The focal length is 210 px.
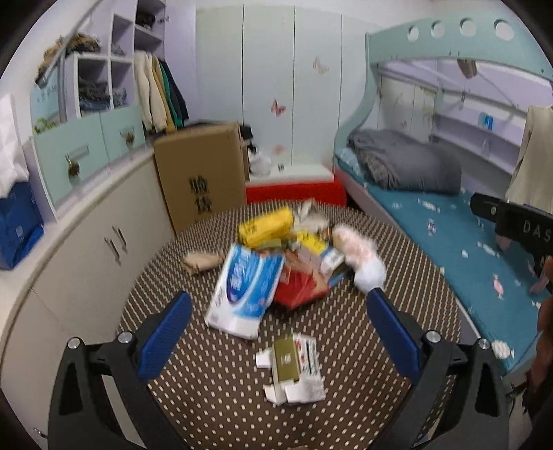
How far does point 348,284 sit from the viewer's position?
32.3 centimetres

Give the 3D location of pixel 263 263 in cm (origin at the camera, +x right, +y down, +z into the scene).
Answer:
(-2.1, 4.6, 30.3)

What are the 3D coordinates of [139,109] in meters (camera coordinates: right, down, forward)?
(-0.759, -0.664, 0.834)

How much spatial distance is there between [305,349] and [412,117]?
2266 mm

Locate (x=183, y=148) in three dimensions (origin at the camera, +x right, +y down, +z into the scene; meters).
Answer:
(-0.471, -0.410, 0.927)

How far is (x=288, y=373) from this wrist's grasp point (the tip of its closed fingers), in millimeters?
119

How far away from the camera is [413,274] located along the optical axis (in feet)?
1.068

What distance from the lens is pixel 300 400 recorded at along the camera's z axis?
0.498 ft

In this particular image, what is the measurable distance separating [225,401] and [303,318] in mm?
155

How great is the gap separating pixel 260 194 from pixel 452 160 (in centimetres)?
156.0

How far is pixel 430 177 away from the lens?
3.931ft

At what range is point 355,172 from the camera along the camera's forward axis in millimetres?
1505

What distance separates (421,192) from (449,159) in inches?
16.28

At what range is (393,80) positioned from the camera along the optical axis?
4.459 feet

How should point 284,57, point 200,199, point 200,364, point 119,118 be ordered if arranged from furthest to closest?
point 284,57 → point 200,199 → point 119,118 → point 200,364

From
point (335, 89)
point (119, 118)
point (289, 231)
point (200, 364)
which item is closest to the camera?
point (200, 364)

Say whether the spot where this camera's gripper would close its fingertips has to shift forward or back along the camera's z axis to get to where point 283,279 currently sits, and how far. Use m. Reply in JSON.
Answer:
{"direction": "forward", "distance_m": 0.148}

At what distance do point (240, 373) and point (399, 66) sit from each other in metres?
2.234

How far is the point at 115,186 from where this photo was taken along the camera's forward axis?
2.056 ft

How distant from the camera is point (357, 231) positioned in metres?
0.437

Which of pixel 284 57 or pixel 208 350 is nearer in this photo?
pixel 208 350

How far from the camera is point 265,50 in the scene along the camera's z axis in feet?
3.922

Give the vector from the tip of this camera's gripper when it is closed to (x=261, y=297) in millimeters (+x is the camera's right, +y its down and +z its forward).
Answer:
(-21, 50, 132)

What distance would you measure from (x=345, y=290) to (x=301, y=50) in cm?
176.8

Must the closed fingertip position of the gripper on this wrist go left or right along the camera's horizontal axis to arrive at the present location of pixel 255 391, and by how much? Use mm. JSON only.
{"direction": "left", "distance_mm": 26}

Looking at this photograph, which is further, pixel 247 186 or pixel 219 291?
pixel 247 186

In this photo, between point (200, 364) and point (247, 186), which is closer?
point (200, 364)
